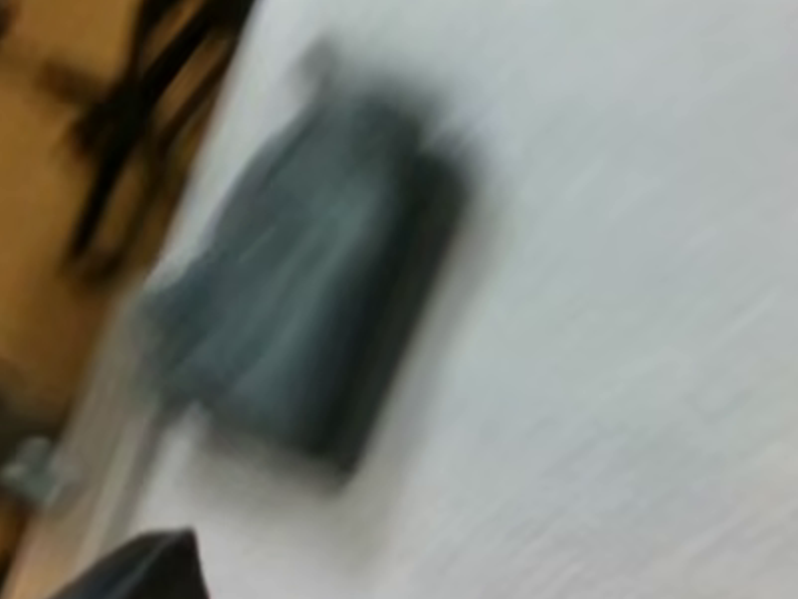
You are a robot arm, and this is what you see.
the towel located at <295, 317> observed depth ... 54 cm
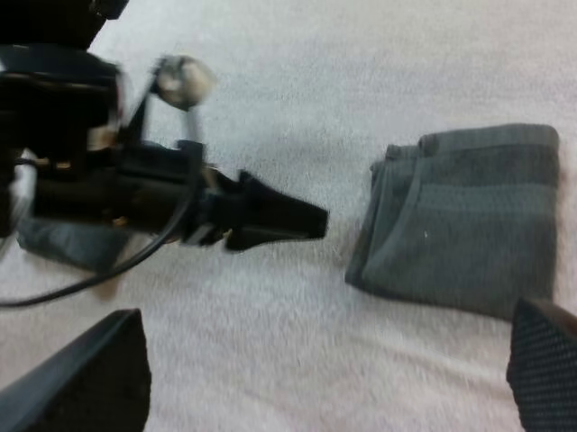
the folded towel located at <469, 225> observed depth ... 47 cm
